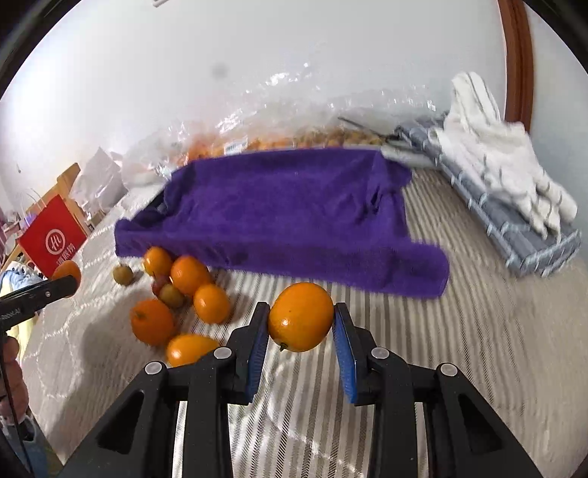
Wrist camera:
What's the distance to point (203, 280) from the camera position (centimeters)? Answer in JSON.

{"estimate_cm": 19}

Who's farther from the camera here, the purple towel at pixel (289, 212) or the smaller orange fruit at pixel (300, 316)? Answer in JSON.

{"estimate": "purple towel"}

What's the distance from my viewpoint to point (337, 448) (centimeters)? Answer in JSON.

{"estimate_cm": 9}

Guess how far point (218, 290) is from the lens. [centimeters] Answer in JSON.

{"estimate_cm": 18}

how far point (337, 448) from the smaller orange fruit at pixel (300, 316)
[centimeters] Answer in JSON.

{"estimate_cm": 9}

What depth does the camera see point (394, 380) at (centimeters)? Answer in JSON.

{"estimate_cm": 6}

